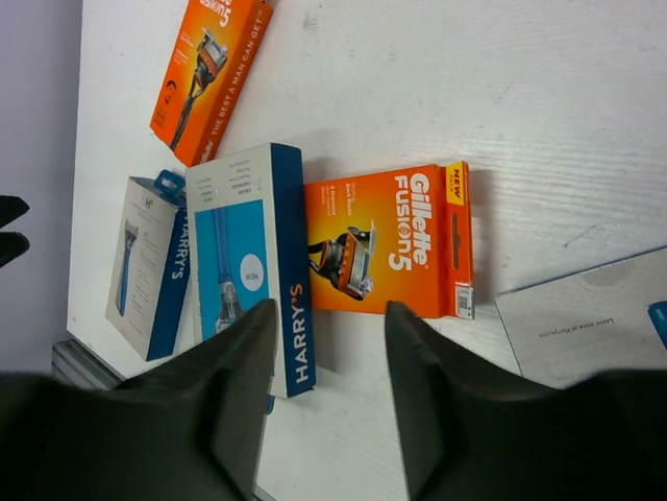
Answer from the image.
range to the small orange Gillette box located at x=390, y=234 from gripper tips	14.2 cm
